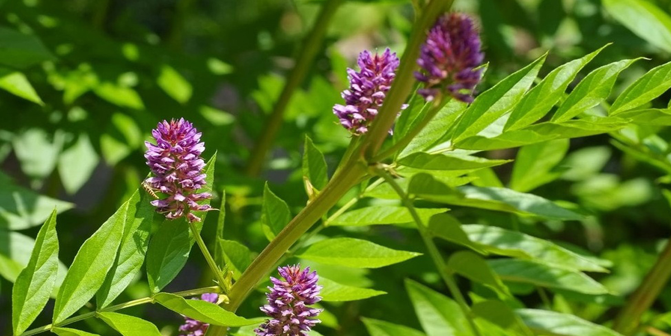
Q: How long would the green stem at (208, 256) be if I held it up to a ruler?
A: At full length, the green stem at (208, 256) measures close to 3.2 centimeters.
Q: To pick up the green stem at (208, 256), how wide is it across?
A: Measured across, the green stem at (208, 256) comes to 0.3 centimeters.
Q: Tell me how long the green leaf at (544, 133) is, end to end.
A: The overall length of the green leaf at (544, 133) works out to 7.4 centimeters.
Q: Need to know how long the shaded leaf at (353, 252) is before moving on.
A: A ruler laid along the shaded leaf at (353, 252) would read about 5.7 centimeters.
